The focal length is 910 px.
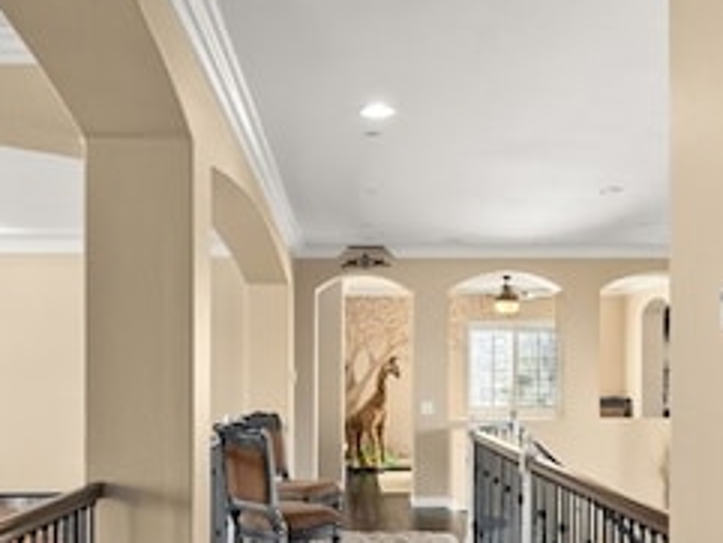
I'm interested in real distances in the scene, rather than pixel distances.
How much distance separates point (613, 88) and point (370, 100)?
115 centimetres

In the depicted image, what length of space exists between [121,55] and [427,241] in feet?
20.9

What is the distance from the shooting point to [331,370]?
9597 mm

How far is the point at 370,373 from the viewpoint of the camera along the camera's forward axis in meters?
14.4

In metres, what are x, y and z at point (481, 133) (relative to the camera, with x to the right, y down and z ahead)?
(0.67, -0.75, 5.17)

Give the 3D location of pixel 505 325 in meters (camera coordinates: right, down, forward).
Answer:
(2.23, 0.87, 14.08)

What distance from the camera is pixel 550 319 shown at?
14.1m

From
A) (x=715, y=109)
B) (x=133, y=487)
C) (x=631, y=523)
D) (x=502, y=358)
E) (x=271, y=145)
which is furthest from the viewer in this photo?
(x=502, y=358)

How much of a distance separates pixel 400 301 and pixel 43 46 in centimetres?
1198

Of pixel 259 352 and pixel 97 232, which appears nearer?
pixel 97 232

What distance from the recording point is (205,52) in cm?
366

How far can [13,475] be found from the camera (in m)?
9.48

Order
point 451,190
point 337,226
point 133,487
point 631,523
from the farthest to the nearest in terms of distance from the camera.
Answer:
point 337,226 > point 451,190 > point 133,487 > point 631,523

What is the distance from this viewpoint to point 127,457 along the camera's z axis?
3.48m

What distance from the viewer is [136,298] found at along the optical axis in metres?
3.56

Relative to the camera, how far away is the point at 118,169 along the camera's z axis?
364 cm

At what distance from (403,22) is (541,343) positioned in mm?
11054

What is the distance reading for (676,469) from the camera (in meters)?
2.37

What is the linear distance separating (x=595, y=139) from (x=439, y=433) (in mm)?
4955

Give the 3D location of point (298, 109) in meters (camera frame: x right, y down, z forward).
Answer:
(-0.32, -0.80, 4.70)

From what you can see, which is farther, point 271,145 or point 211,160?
point 271,145

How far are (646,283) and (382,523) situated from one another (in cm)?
627

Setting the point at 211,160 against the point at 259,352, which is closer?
the point at 211,160
